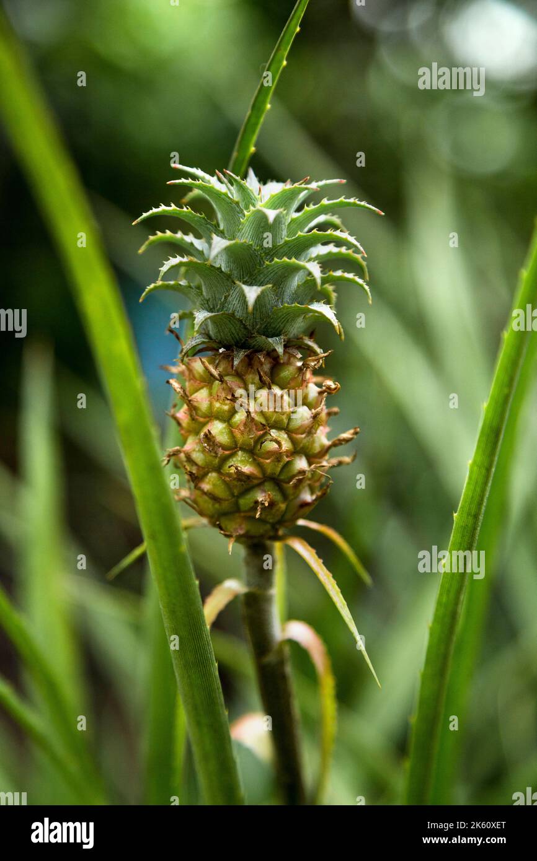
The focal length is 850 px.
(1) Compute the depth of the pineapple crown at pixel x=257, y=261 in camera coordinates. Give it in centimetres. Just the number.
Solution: 26.7
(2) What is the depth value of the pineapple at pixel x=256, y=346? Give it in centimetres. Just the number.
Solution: 27.4
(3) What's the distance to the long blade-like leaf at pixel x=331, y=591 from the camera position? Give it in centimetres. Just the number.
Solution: 26.4
